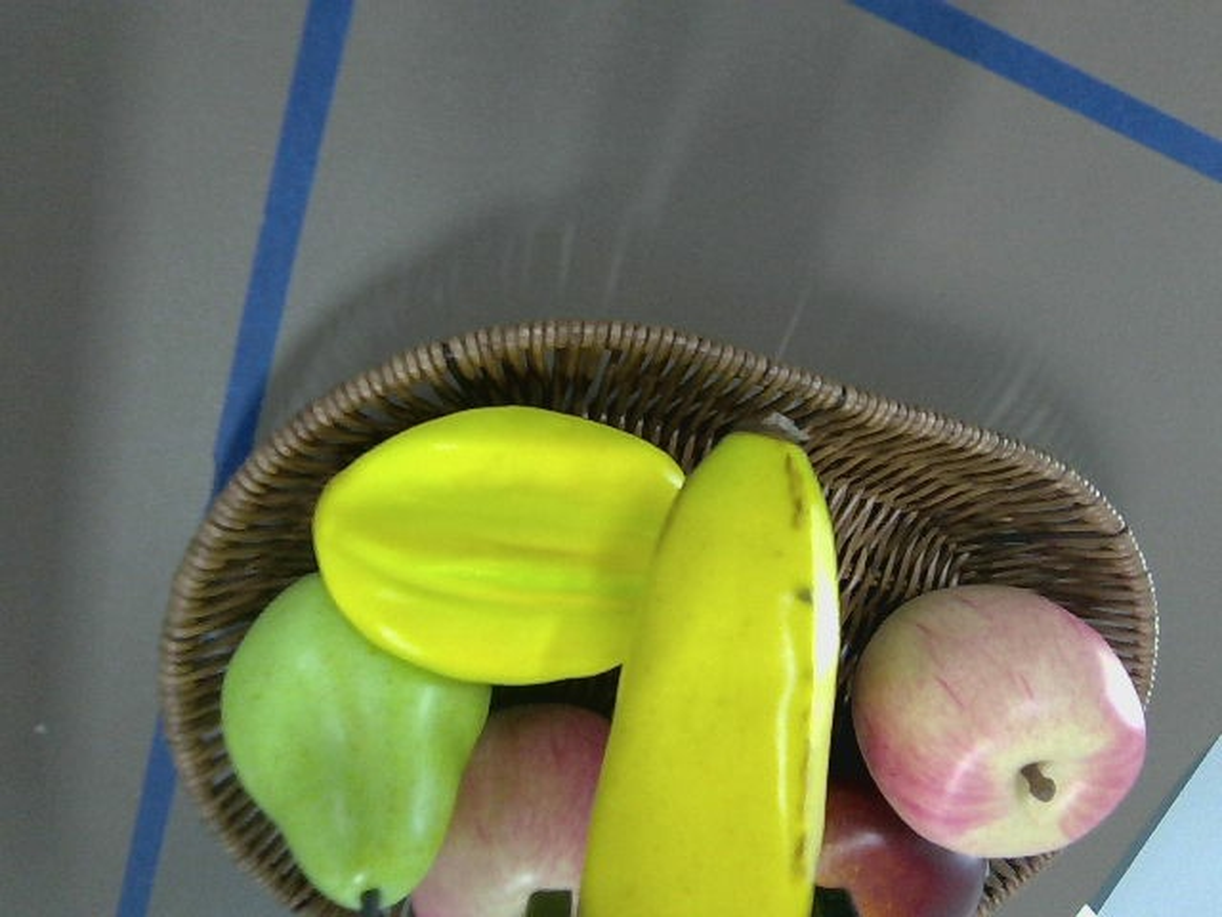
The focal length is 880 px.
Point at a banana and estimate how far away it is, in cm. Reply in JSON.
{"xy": [707, 826], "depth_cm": 13.6}
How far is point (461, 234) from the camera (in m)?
0.271
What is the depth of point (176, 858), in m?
0.346
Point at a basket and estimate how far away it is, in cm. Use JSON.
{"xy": [940, 501], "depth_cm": 30.5}
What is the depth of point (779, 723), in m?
0.140
